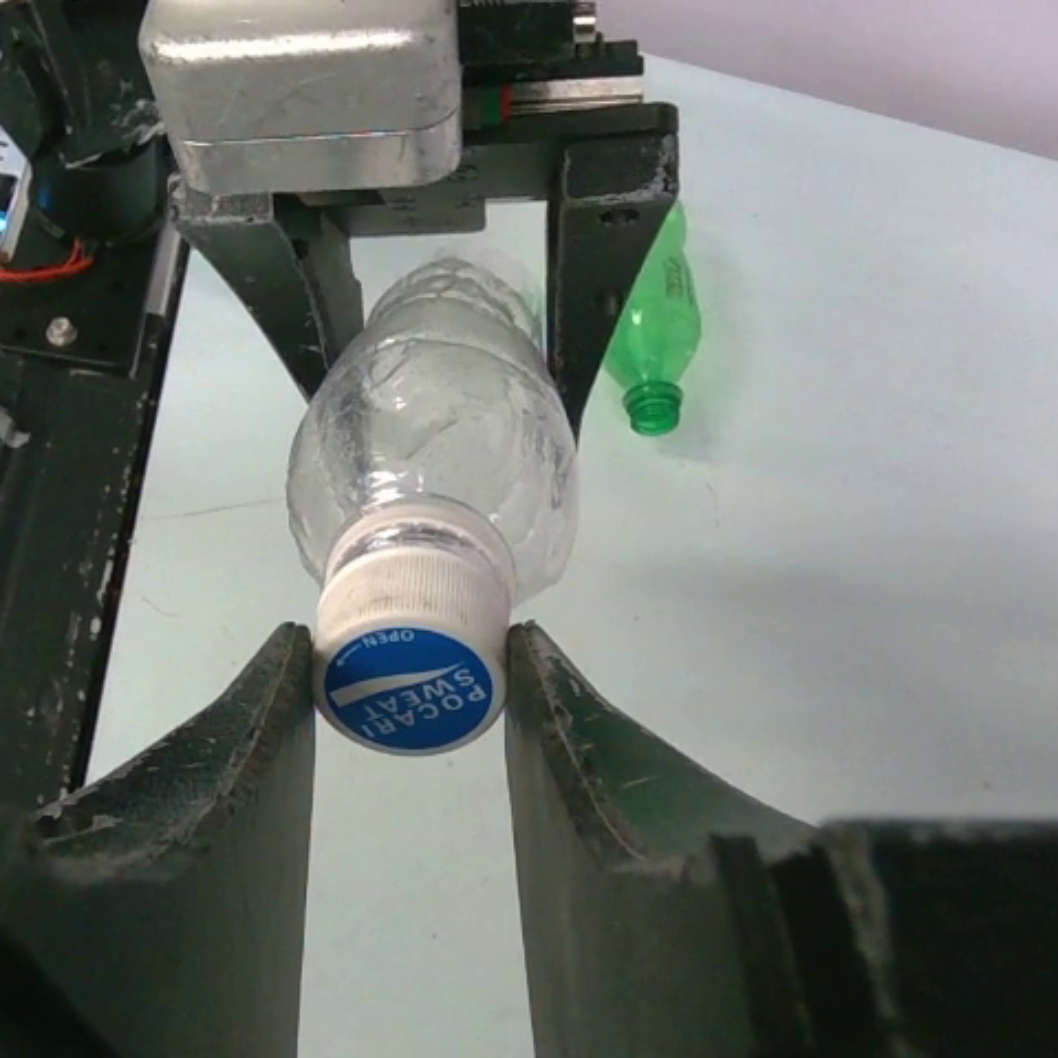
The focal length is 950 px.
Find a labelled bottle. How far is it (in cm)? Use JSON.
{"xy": [430, 494], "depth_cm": 16.1}
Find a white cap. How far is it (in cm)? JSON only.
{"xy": [417, 596], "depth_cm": 13.1}
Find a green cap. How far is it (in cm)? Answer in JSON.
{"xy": [651, 402], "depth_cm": 50.8}
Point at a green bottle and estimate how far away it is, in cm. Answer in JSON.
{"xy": [657, 329], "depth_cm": 51.2}
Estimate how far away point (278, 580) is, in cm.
45.7
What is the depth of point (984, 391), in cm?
63.0
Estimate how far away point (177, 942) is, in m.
0.067
